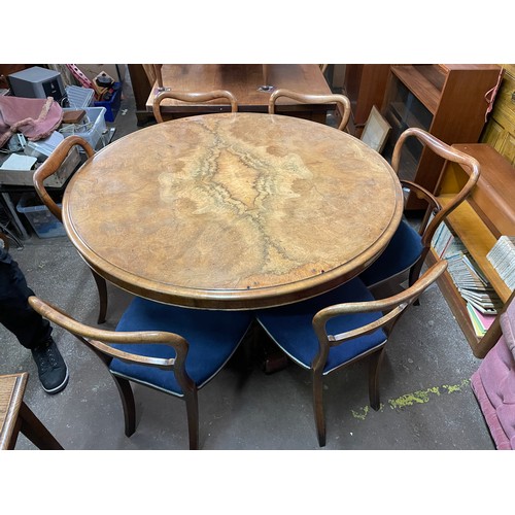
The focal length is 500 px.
Question: quick q: the plastic storage box at (40,216) under 500 cm from the cam?
Answer: yes

Question: Say the depth of the chair with blue seat at (161,350). In cm, please.
Answer: 172 cm

Question: what's the real distance the circular table top at (233,209) to the plastic storage box at (40,216)
In cm, please.
Answer: 148 cm

Question: What's the range from the camera to the shelf unit at (436,111)? In cm, please.
Answer: 249 cm

Question: Could you estimate how far pixel (393,431) is from the camera? In cm, please.
Answer: 199 cm

Question: Which object, the black shoe at (50,367) or the circular table top at (233,209), has more distance to the camera?
Answer: the black shoe

Question: How far is pixel (141,88) from me, looking through this camera? In cm, please.
Answer: 385 cm

Question: At what distance from the camera does pixel (218,279) appear? In cm, please.
Answer: 157 cm

